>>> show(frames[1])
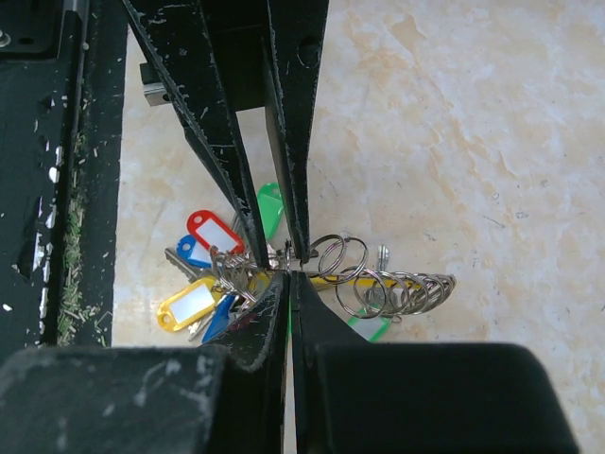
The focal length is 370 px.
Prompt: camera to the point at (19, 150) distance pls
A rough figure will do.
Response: 10 inches

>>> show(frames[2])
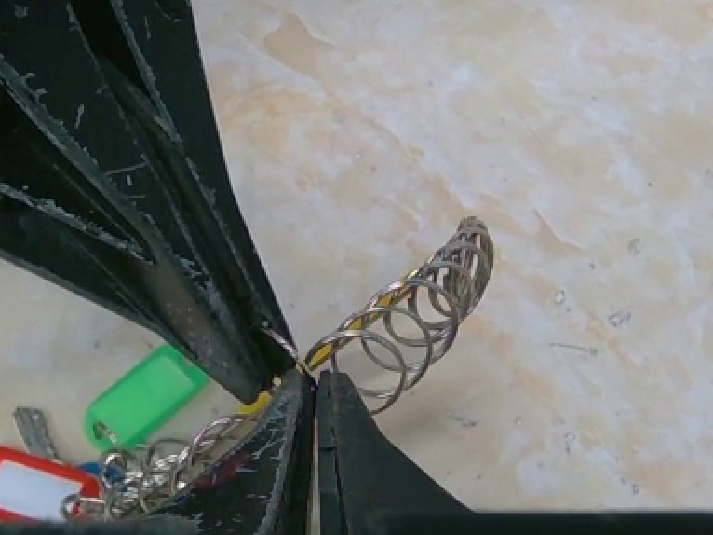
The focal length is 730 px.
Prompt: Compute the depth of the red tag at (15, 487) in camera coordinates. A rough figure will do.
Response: 9 inches

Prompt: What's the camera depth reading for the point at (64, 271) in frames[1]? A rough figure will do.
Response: 10 inches

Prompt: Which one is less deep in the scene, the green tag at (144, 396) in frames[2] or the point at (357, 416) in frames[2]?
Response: the point at (357, 416) in frames[2]

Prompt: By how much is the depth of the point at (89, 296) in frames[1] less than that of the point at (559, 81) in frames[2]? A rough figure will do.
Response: 4 inches

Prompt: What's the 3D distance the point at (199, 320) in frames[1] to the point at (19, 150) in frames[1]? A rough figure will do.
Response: 7 inches

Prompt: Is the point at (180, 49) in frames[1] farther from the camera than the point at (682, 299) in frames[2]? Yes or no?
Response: no

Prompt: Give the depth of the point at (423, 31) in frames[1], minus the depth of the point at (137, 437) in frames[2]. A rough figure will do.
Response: 4 inches

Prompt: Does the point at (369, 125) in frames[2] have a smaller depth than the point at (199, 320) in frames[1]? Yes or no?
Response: no

